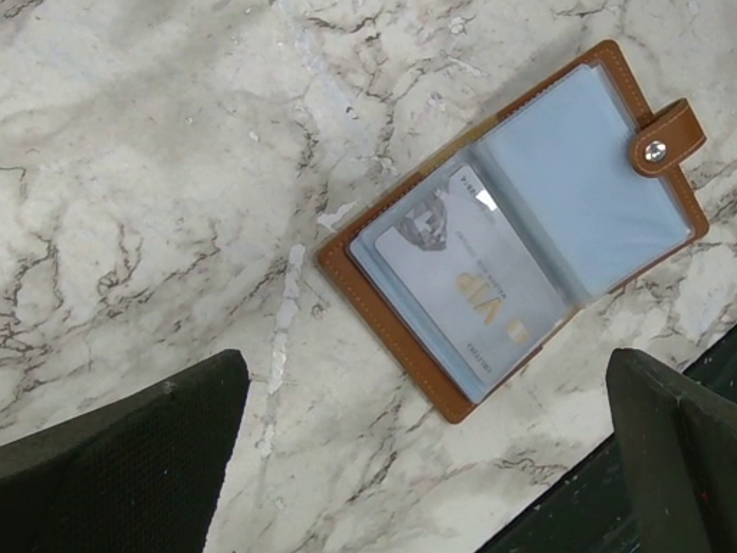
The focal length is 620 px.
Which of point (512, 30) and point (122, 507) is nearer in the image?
point (122, 507)

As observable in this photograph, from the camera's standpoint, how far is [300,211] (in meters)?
0.261

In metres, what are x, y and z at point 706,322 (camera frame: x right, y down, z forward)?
(0.186, 0.025, 0.320)

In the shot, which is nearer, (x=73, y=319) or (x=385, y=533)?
(x=73, y=319)

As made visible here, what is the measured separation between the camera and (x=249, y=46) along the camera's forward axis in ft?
0.815

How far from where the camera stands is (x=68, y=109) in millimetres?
237

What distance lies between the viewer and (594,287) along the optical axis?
0.927ft

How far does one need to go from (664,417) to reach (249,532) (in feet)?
0.700

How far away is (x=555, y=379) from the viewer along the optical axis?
11.85 inches

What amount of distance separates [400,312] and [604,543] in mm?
182

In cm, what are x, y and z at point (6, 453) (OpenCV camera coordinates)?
(-4.9, 2.5, 9.3)

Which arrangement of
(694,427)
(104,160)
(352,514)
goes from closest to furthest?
(694,427) < (104,160) < (352,514)

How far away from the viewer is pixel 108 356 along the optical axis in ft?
0.822

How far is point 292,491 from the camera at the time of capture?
27.5 centimetres

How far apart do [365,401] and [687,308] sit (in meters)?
0.181

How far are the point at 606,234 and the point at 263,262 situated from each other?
152 millimetres

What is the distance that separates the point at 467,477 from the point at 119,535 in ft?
0.733

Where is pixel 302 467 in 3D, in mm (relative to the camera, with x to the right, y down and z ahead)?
(-28, 83, 275)

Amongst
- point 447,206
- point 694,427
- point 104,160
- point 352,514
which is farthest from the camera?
point 352,514

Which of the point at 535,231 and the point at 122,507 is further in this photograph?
the point at 535,231

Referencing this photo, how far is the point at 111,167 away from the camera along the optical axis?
24.3 centimetres

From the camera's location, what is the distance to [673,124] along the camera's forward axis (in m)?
0.249

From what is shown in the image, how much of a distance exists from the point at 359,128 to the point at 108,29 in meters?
0.096
